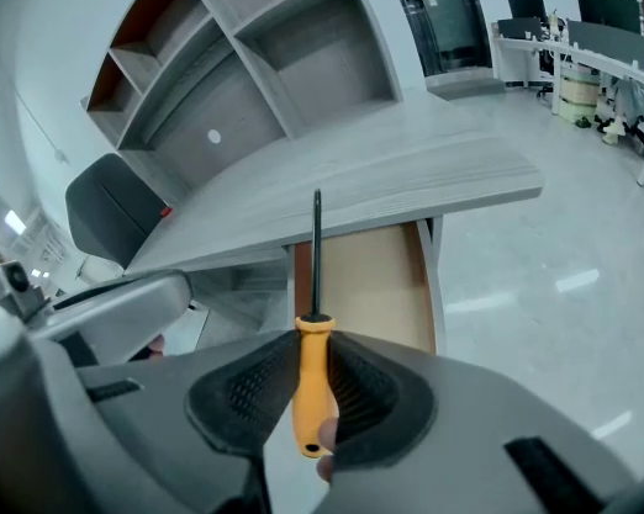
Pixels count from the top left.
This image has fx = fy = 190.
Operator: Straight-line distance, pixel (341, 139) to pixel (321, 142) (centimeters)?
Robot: 4.9
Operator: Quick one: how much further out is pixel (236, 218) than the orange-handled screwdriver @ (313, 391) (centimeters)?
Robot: 15.9
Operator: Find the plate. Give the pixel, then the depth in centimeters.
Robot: Plate not visible
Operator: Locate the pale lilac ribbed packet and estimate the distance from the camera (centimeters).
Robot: Not visible
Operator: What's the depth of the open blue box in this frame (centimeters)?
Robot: Open blue box not found
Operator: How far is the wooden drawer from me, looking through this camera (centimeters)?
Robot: 26.2
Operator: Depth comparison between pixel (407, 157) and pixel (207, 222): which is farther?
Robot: pixel (207, 222)
